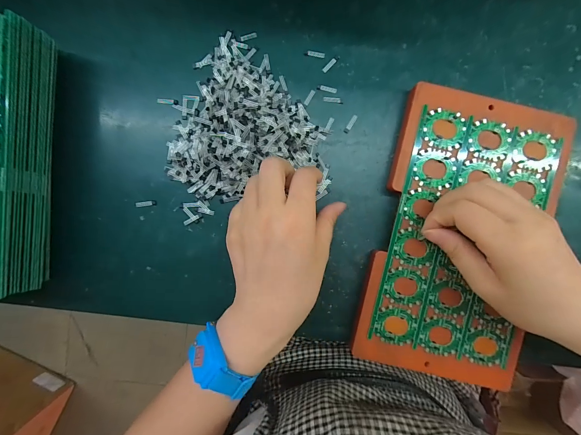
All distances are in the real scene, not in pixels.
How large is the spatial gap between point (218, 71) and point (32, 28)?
5.41 inches

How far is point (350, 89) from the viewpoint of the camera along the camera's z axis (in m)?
0.25

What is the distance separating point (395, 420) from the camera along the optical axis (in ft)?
0.64

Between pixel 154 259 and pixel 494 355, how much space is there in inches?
12.16

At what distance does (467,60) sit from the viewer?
0.25 m

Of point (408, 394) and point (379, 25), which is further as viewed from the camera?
point (408, 394)

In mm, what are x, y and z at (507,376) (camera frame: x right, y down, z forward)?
(186, 137, 241)

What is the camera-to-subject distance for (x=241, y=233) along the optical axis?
206mm

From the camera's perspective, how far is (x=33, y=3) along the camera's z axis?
0.809ft

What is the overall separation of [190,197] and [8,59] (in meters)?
0.15

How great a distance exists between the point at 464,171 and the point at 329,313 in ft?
0.56

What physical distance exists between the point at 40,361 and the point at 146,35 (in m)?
1.20

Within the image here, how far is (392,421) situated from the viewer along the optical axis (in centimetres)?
19.3

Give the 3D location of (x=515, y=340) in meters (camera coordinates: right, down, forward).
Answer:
(0.192, 0.106, 0.241)

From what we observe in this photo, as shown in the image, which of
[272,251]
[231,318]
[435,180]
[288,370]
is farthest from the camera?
[288,370]

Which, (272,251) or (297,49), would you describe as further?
(297,49)

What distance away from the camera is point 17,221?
212 millimetres

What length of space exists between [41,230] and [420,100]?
1.099ft

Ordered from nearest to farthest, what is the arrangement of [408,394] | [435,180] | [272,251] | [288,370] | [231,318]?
[272,251] → [231,318] → [435,180] → [408,394] → [288,370]

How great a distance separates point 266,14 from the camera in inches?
9.78

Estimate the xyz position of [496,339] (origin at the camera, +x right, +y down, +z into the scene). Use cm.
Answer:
(17.7, 10.5, 24.1)

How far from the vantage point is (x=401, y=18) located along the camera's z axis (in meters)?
0.25
